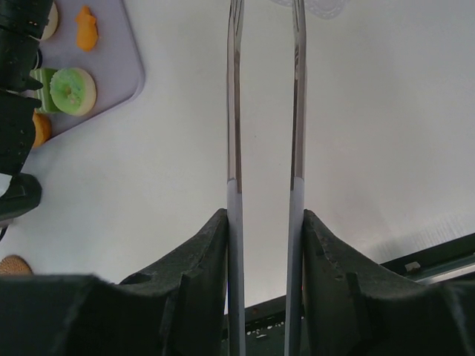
Checking: how far is the tray @ <110, 62> from my camera right now?
0.454m
Tell me which way, left or right, the TCP should go for the tray @ <110, 62>.
left
